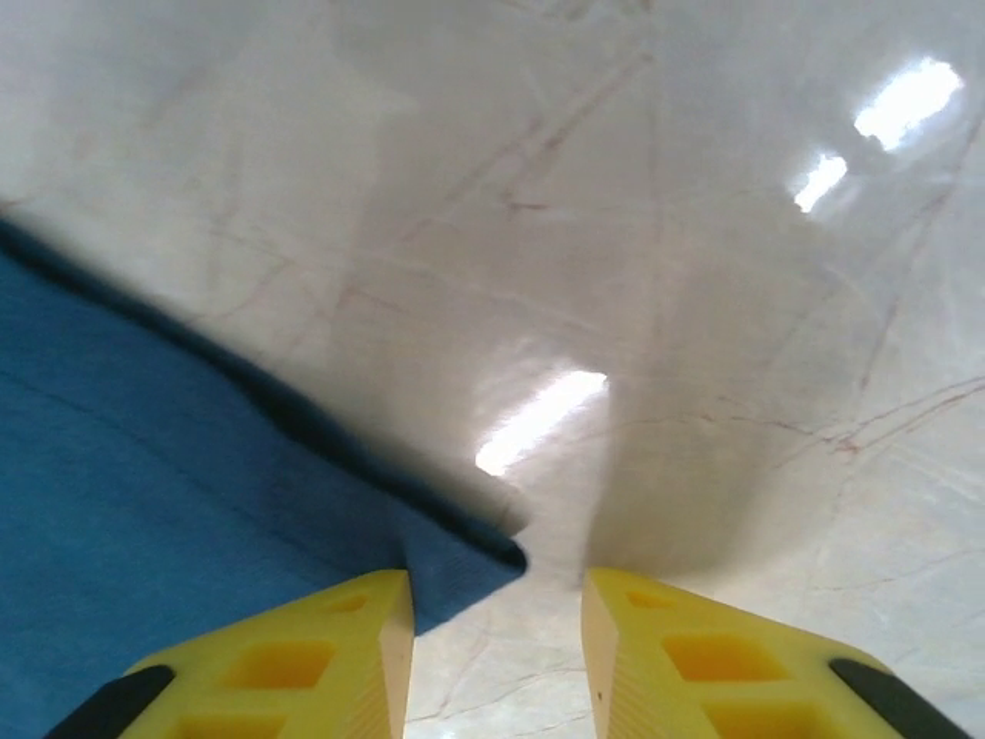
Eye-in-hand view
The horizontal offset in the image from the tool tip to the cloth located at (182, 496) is 4.7 cm to the left.
